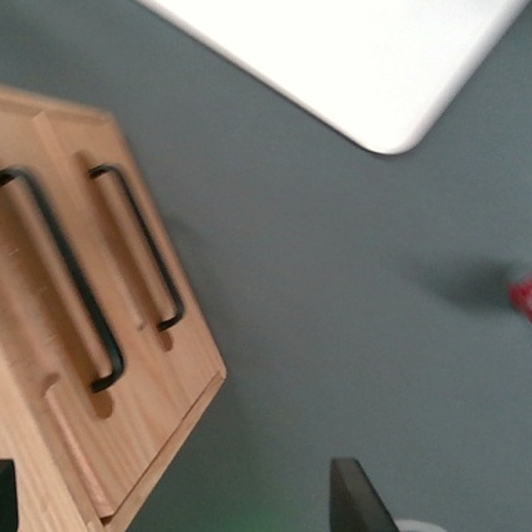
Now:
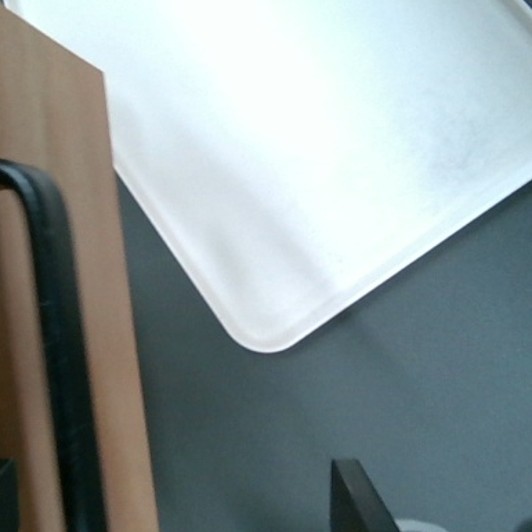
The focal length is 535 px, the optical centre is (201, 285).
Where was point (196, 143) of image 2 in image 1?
[300, 28]
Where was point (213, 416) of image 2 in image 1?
[367, 218]
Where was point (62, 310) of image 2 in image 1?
moved
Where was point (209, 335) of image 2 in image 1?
[348, 161]
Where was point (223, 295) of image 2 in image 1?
[350, 129]
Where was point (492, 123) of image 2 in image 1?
out of view
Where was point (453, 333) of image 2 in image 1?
[522, 94]
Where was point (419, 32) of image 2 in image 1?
out of view
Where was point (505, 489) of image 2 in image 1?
out of view
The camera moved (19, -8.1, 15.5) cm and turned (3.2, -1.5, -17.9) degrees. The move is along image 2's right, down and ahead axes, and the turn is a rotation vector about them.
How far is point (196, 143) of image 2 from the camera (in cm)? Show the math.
Match in image 1: (300, 28)
Lens distortion: small
With the camera's turn undone = (300, 28) rotated by (-3.2, 1.5, 17.9) degrees = (381, 106)
Shift in x = 381 − 196 = 185 px
Pixels from centre = 381 − 201 = 180 px
Depth = (focal length × move right − pixels from centre × move ahead) ÷ shift = (535 × 19 − 180 × 15.5) ÷ 185 = (10165 − 2790) ÷ 185 = 7375 ÷ 185 = 39.9 cm
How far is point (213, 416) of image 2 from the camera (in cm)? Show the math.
Match in image 1: (367, 218)
Lens distortion: small
With the camera's turn undone = (367, 218) rotated by (-3.2, 1.5, 17.9) degrees = (390, 304)
Shift in x = 390 − 213 = 177 px
Pixels from centre = 390 − 201 = 189 px
Depth = (focal length × move right − pixels from centre × move ahead) ÷ shift = (535 × 19 − 189 × 15.5) ÷ 177 = (10165 − 2929.5) ÷ 177 = 7235.5 ÷ 177 = 40.9 cm
